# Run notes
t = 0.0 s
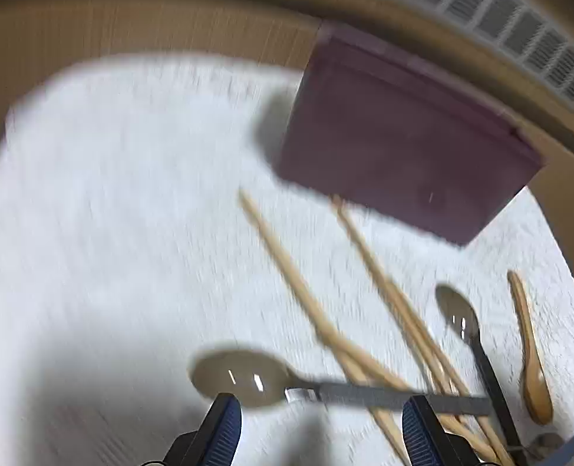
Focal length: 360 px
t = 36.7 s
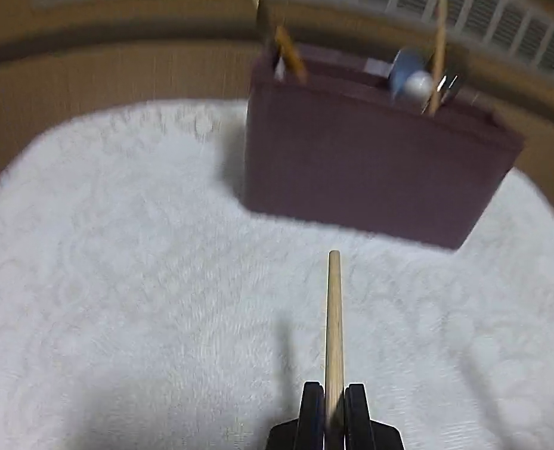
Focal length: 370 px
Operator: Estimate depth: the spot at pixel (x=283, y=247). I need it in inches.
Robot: 9.4
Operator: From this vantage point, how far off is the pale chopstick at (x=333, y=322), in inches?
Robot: 5.5
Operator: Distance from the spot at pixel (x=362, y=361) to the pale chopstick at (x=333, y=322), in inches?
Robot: 2.2
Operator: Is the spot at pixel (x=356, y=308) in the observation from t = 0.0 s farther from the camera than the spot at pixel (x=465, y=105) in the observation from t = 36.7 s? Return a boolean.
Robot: False
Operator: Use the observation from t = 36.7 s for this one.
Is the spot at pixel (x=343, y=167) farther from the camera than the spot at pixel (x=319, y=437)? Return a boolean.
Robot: True
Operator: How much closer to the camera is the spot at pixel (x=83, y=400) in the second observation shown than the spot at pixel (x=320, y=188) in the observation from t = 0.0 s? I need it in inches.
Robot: 4.7
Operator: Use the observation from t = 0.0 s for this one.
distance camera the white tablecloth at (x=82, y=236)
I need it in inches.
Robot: 7.4
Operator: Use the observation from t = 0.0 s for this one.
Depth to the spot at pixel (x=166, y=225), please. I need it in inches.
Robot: 8.3
